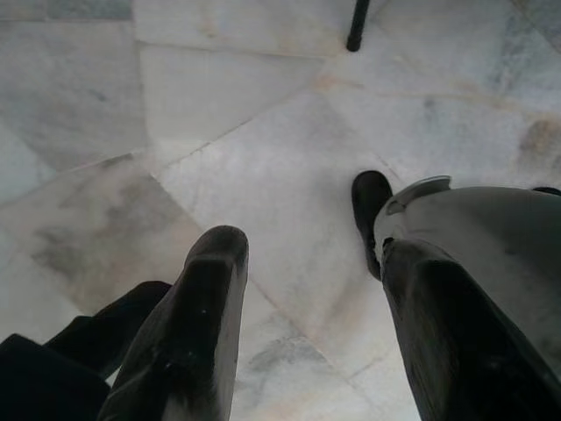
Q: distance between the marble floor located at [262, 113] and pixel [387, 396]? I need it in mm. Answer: 576 mm
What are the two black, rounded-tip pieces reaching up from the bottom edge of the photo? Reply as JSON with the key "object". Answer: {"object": "gripper fingers"}
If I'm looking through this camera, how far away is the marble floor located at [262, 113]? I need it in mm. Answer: 649 mm
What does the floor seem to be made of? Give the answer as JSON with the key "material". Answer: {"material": "marble"}
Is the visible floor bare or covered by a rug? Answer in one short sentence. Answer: The floor is bare.
